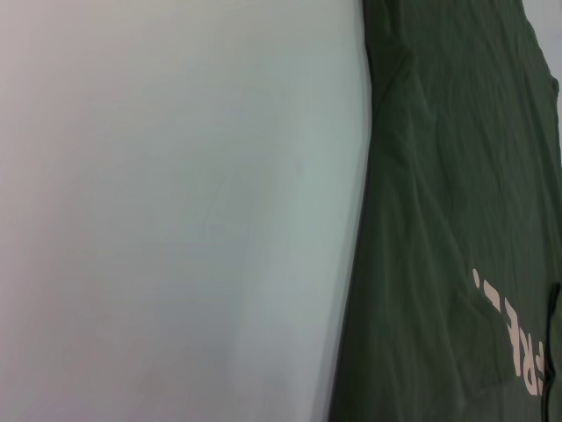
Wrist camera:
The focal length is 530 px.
Measured point to point, the spot at <445, 338> and the shirt seen at <457, 176> are 13 cm apart.
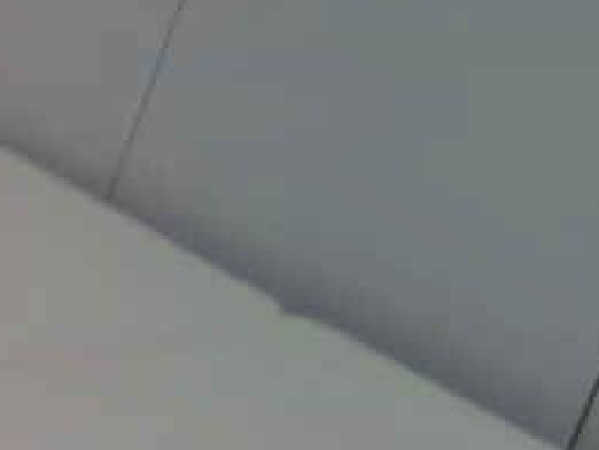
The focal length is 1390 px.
Measured point to point, the spot at <301, 42> and the spot at <207, 379> are 29 cm apart.
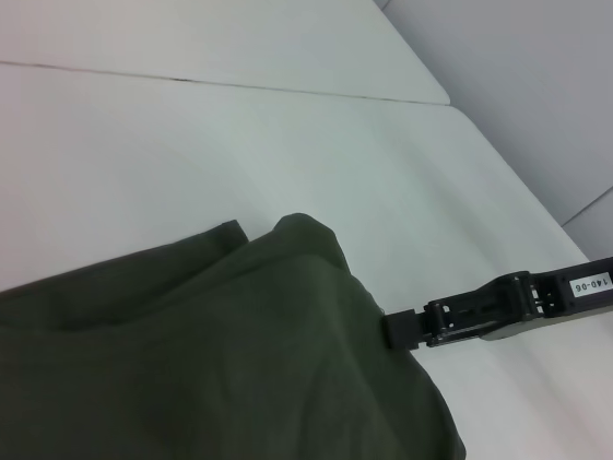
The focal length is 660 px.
Measured point to point, the spot at <162, 270> and the shirt seen at <191, 378> are 7 cm apart.
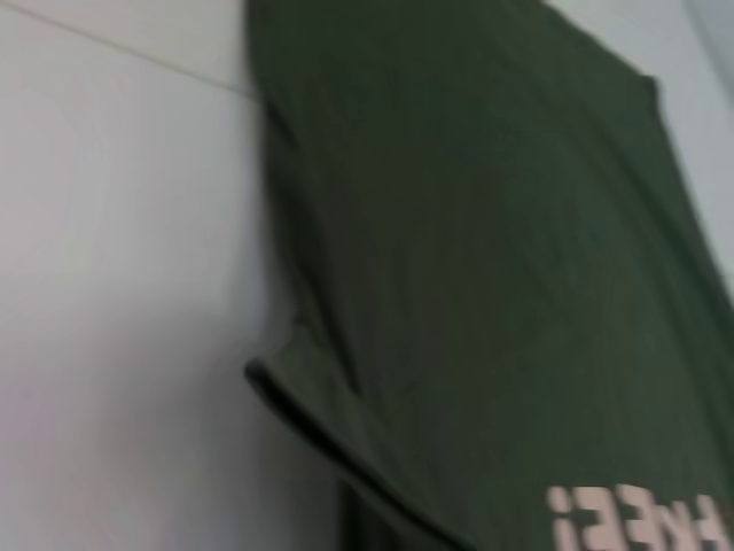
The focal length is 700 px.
Measured point to point, the spot at <407, 352> and the lettering seen at <647, 521> are 19 cm apart.
